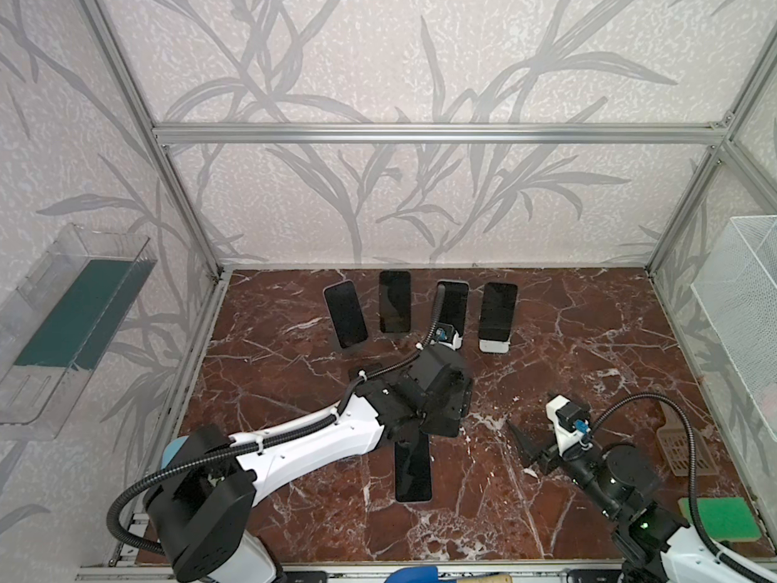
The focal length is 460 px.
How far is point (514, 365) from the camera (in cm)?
105.7
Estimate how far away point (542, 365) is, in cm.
105.9
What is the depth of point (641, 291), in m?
1.21
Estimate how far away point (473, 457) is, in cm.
91.3
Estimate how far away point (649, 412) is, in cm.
98.2
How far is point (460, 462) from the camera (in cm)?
90.6
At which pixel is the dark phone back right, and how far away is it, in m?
(494, 328), 1.047 m
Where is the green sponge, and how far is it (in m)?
(731, 515), 0.826 m
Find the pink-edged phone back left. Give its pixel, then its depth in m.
(342, 298), 0.991 m
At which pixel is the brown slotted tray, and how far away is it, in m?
(702, 463), 0.899 m
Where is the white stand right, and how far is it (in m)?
(486, 345), 1.075 m
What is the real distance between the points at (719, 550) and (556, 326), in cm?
61.3
